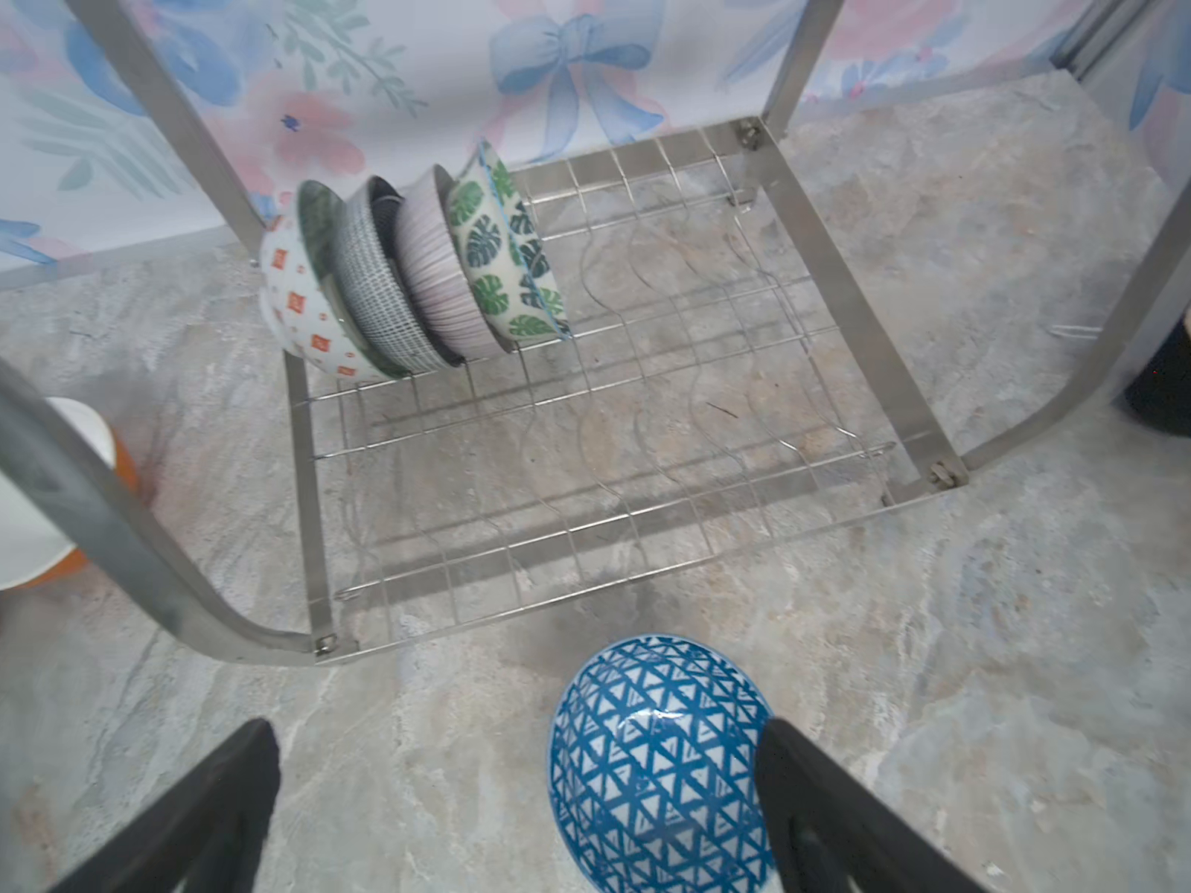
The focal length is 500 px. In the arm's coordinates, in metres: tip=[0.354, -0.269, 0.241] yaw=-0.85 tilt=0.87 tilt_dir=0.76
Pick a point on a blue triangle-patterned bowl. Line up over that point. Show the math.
Blue triangle-patterned bowl: pixel (662, 765)
Going straight down, the gripper lands at: (536, 703)
Error right in the picture ≈ 0.070 m
Error up in the picture ≈ -0.029 m
Picture right, in the arm's axes = (cos(yaw), sin(yaw)) = (cos(-0.85), sin(-0.85)) = (0.660, -0.751)
Picture up, in the arm's axes = (-sin(yaw), cos(yaw)) = (0.751, 0.660)
Move = error right × picture right + error up × picture up = 0.070 × (0.660, -0.751) + (-0.029) × (0.751, 0.660) = (0.024, -0.072) m
Target = tip + move = (0.354, -0.269) + (0.024, -0.072) = (0.378, -0.341) m
Distance to move = √(0.024² + (-0.072)²) = 0.076 m
Already lined up (within 0.02 m)? 0.076 ≥ 0.02, so no
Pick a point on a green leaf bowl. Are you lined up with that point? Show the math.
Green leaf bowl: pixel (499, 255)
Going straight down, the gripper lands at: (536, 703)
Error right in the picture ≈ -0.014 m
Error up in the picture ≈ 0.210 m
Picture right, in the arm's axes = (cos(yaw), sin(yaw)) = (cos(-0.85), sin(-0.85)) = (0.660, -0.751)
Picture up, in the arm's axes = (-sin(yaw), cos(yaw)) = (0.751, 0.660)
Move = error right × picture right + error up × picture up = -0.014 × (0.660, -0.751) + 0.210 × (0.751, 0.660) = (0.148, 0.149) m
Target = tip + move = (0.354, -0.269) + (0.148, 0.149) = (0.502, -0.120) m
Distance to move = √(0.148² + 0.149²) = 0.210 m
Lined up (within 0.02 m)? 0.210 ≥ 0.02, so no
